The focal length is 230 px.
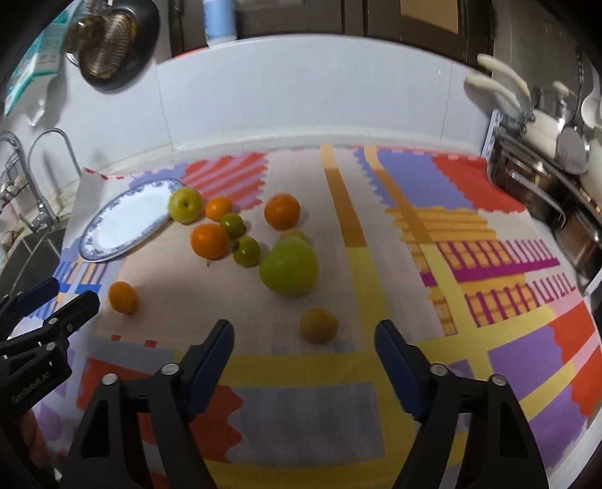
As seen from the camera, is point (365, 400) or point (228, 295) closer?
point (365, 400)

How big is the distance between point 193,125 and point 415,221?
1.432ft

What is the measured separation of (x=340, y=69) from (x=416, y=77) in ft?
0.500

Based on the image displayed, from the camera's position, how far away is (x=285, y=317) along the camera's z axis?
0.188 metres

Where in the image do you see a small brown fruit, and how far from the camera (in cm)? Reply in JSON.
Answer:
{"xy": [318, 325], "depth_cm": 16.2}

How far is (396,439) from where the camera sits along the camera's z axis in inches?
4.49

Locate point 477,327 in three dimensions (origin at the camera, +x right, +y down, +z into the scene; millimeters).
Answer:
(163, 64, 167)

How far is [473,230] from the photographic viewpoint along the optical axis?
0.261 metres

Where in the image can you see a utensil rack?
[541,188]

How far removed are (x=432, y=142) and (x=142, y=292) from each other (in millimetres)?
568

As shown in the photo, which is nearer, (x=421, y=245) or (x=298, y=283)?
(x=298, y=283)

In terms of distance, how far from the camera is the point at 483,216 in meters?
0.286

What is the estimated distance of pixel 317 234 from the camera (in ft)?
0.843

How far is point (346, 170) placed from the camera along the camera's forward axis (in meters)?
0.367

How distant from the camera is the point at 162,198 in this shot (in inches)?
13.12

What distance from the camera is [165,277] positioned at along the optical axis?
0.219 metres

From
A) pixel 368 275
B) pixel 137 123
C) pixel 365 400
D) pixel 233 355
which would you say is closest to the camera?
pixel 365 400

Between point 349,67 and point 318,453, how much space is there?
0.515 meters

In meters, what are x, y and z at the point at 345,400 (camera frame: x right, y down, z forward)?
(0.029, 0.099, 0.139)
